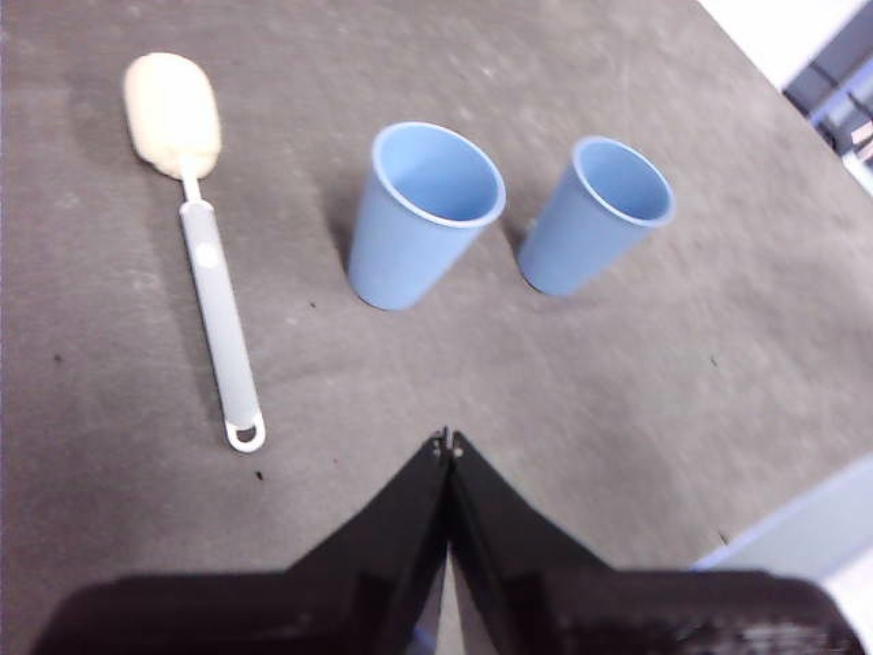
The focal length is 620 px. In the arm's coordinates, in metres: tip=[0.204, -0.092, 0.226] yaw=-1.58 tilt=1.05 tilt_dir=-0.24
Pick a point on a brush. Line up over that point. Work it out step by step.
Brush: at (202, 239)
Spot straight below the gripper: (281, 647)
Offset right in the picture: about -0.085 m
Offset up in the picture: about 0.214 m
Picture right, in the arm's axes = (cos(yaw), sin(yaw)) = (cos(-1.58), sin(-1.58)) = (-0.009, -1.000)
Picture up, in the arm's axes = (-sin(yaw), cos(yaw)) = (1.000, -0.009)
Move = offset right * picture right + offset up * picture up = -0.085 * (-0.009, -1.000) + 0.214 * (1.000, -0.009) = (0.215, 0.083) m
Target = tip + move = (0.204, -0.092) + (0.215, 0.083) = (0.419, -0.009) m
Distance to move = sqrt(0.215^2 + 0.083^2) = 0.230 m
Lined up before moving (within 0.02 m)? 0.230 >= 0.02, so no
